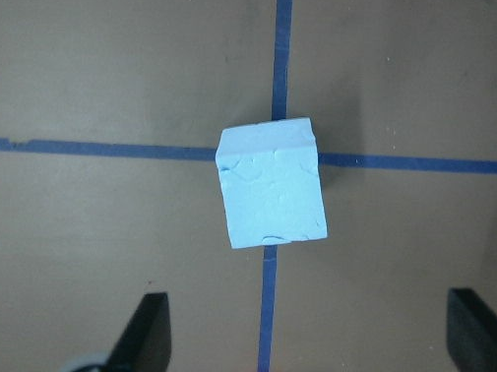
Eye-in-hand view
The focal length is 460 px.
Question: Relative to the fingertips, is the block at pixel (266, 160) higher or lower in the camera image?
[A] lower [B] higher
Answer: B

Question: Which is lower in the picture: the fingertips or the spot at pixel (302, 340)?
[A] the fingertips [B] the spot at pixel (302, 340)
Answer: B

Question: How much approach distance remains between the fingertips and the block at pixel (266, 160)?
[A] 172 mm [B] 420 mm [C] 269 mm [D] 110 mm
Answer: D

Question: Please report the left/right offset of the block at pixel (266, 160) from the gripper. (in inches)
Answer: 0.6 in to the left

